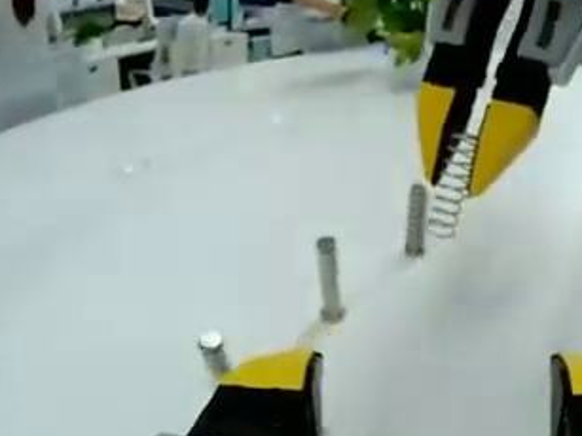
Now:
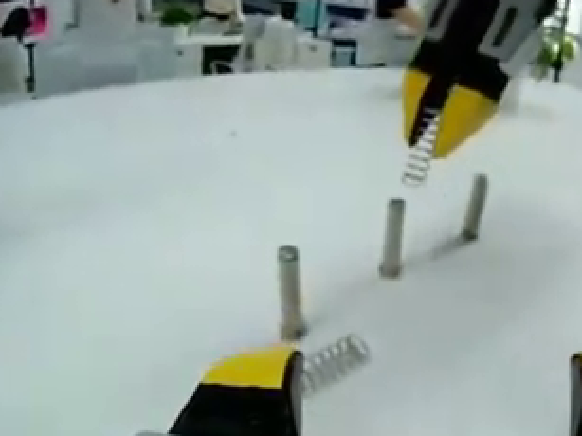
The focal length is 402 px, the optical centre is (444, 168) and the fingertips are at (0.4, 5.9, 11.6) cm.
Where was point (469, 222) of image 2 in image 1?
[412, 237]
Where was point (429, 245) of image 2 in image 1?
[374, 271]
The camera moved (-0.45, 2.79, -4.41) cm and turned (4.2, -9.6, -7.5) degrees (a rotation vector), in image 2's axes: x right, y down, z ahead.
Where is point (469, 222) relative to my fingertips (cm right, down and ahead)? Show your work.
In image 1: (412, 237)
Lens distortion: small
Without the rotation = (412, 237) rotated by (-4.2, 9.6, 7.5) degrees = (469, 267)
Disparity in y = 267 - 222 = 45 px
Pixels from centre = 267 - 168 = 99 px
Depth = (focal length * move down - pixels from centre * move ahead) / disparity = (402 * 2.79 - 99 * (-4.41)) / 45 = (1121.58 - (-436.59)) / 45 = 1558.17 / 45 = 34.6 cm
Right of the camera = (x - centre x) * depth / focal length = (469 - 444) * 34.6 / 402 = 2.2 cm
Down from the camera = (y - centre y) * depth / focal length = (222 - 168) * 34.6 / 402 = 4.6 cm
Offset = (right, down, depth) - fingertips = (2.2, 4.6, 34.6) - (0.4, 5.9, 11.6) = (1.8, -1.3, 23.0) cm
If I closed now, would that point be between the fingertips? no
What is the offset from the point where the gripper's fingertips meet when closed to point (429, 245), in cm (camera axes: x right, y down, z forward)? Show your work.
In image 1: (374, 271)
Lens distortion: small
Without the rotation = (374, 271) rotated by (-4.2, 9.6, 7.5) degrees = (426, 295)
Disparity in y = 295 - 245 = 50 px
Pixels from centre = 295 - 168 = 127 px
Depth = (focal length * move down - pixels from centre * move ahead) / disparity = (402 * 2.79 - 127 * (-4.41)) / 50 = (1121.58 - (-560.07)) / 50 = 1681.65 / 50 = 33.6 cm
Right of the camera = (x - centre x) * depth / focal length = (429 - 444) * 33.6 / 402 = -1.3 cm
Down from the camera = (y - centre y) * depth / focal length = (245 - 168) * 33.6 / 402 = 6.4 cm
Offset = (right, down, depth) - fingertips = (-1.3, 6.4, 33.6) - (0.4, 5.9, 11.6) = (-1.7, 0.5, 22.0) cm
If I closed now, would that point be between the fingertips? no
